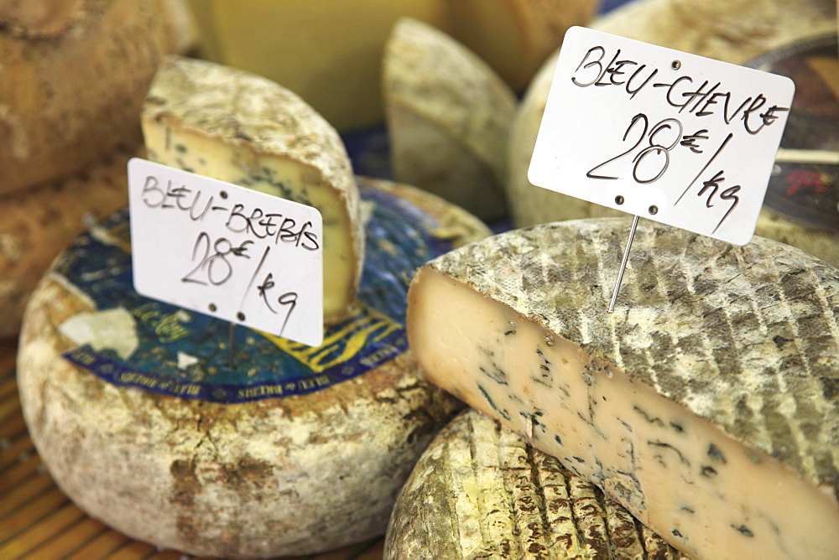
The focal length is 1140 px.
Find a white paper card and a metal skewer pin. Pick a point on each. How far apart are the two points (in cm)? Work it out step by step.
White paper card: at (661, 132), depth: about 46.4 cm
Metal skewer pin: at (623, 264), depth: about 47.5 cm
Gap across the image: about 5.5 cm
Depth gap = 47.5 - 46.4 = 1.1 cm
Total distance = sqrt(gap across the image^2 + depth gap^2) = sqrt(5.5^2 + 1.1^2) = 5.6 cm
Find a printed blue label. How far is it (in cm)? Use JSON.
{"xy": [254, 354], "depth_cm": 54.8}
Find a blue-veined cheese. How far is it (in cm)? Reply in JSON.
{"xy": [261, 155], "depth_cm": 53.5}
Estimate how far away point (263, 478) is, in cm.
50.8
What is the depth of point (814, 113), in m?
0.623
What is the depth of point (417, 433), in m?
0.529
